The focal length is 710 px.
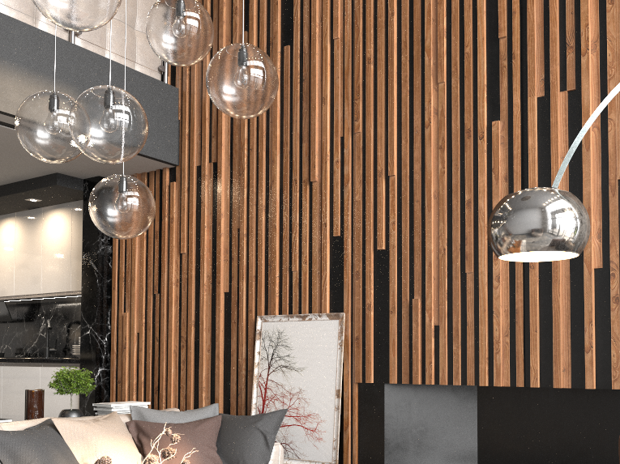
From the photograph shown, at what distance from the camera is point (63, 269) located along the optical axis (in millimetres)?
6463

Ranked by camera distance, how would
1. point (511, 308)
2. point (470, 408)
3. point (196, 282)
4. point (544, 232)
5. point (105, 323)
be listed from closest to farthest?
point (544, 232)
point (511, 308)
point (470, 408)
point (196, 282)
point (105, 323)

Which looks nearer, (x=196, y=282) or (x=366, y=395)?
(x=366, y=395)

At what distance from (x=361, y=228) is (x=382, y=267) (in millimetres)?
299

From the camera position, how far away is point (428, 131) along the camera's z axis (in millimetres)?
4370

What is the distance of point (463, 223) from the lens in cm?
417

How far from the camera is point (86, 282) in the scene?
233 inches

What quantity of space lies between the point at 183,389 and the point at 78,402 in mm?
1126

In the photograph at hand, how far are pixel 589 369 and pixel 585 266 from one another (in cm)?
54

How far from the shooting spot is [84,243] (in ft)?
19.7

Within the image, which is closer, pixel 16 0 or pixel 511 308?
pixel 511 308

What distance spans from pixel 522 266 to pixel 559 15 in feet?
4.55

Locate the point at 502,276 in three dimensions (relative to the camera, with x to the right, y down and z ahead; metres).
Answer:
(1.09, 0.25, 3.97)

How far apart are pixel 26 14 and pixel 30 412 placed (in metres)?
2.53

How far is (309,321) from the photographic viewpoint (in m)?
4.67

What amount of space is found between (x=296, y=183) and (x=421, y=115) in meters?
0.99

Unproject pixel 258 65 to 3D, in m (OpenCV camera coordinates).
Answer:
(-0.16, -0.52, 2.35)

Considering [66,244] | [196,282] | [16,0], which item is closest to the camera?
[16,0]

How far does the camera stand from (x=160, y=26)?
8.36 feet

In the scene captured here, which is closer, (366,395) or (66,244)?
(366,395)

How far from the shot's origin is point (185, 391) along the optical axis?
5.29m

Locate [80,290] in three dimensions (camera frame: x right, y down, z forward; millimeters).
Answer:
(-2003, 517, 6285)

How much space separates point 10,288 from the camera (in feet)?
22.7
